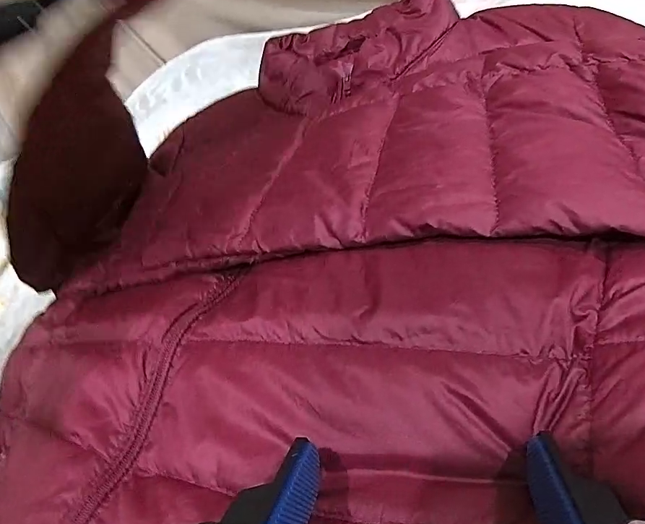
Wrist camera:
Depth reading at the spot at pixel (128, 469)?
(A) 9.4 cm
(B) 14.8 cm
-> B
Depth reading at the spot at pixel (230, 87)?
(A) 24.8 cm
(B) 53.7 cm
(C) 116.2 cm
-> B
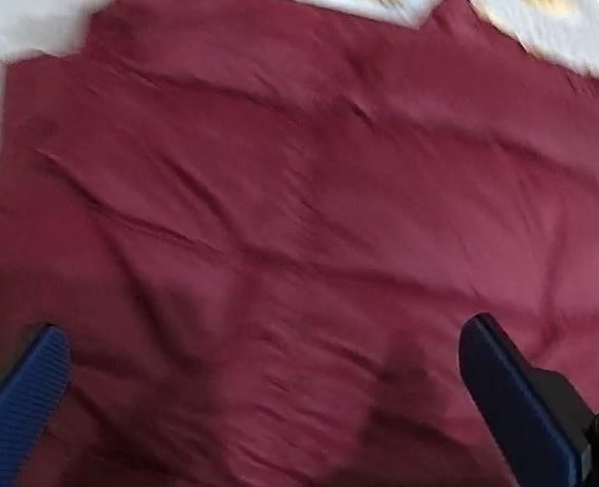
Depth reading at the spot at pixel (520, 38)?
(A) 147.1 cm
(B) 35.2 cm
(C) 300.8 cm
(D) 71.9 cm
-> B
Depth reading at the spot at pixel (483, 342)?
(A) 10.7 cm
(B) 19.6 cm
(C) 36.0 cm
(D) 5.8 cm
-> A
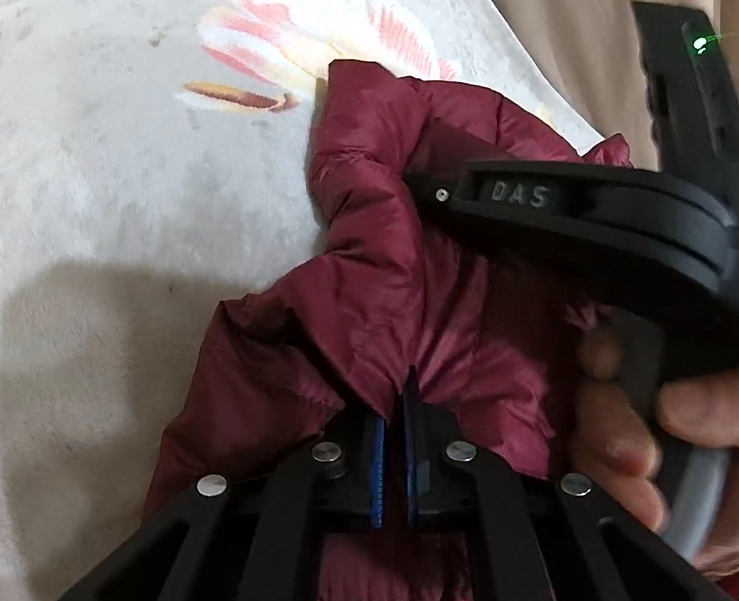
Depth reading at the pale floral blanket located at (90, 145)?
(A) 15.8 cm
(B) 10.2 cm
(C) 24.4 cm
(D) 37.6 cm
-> B
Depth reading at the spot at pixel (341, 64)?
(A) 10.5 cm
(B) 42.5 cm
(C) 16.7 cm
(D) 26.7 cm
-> C
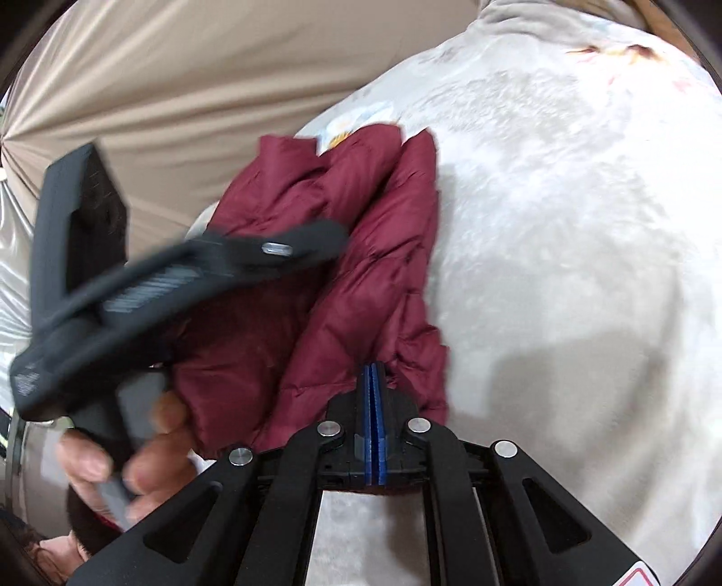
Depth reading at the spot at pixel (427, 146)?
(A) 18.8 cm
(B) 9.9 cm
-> A
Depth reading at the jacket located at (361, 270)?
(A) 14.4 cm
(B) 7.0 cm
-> A
